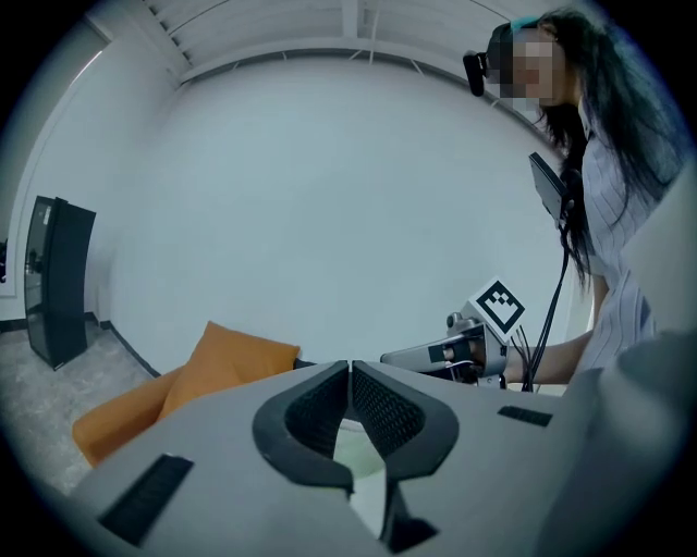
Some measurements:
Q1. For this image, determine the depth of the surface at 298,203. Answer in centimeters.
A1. 69.7 centimeters

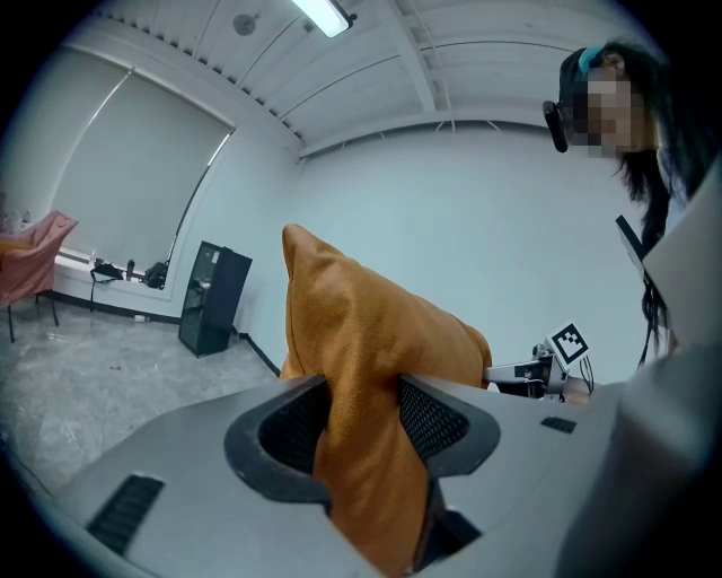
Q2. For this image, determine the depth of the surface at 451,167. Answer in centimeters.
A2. 104.7 centimeters

